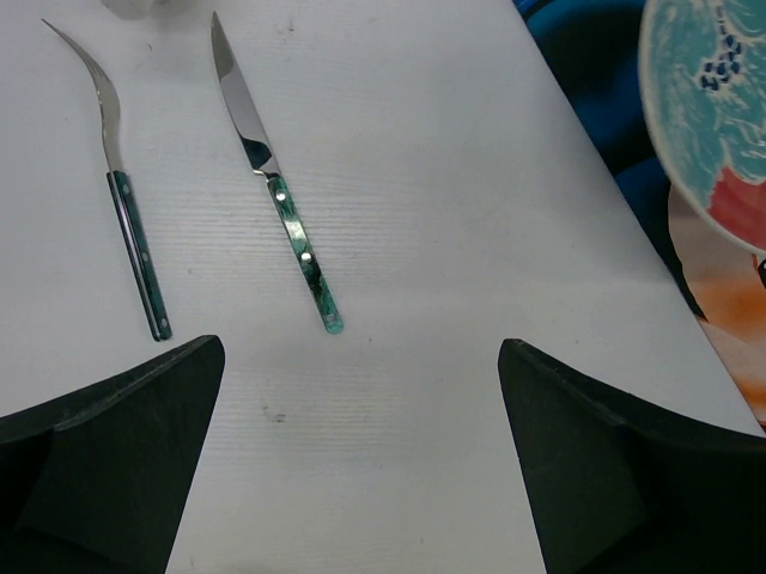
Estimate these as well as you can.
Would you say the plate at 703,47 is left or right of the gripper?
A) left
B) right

B

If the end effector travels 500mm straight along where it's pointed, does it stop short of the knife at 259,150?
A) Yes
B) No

B

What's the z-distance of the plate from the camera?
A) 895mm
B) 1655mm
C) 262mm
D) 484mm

C

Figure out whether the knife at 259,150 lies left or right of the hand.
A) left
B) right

A

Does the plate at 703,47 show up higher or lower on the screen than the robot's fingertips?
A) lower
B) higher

B

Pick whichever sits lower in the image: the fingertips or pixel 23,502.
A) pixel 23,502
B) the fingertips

A

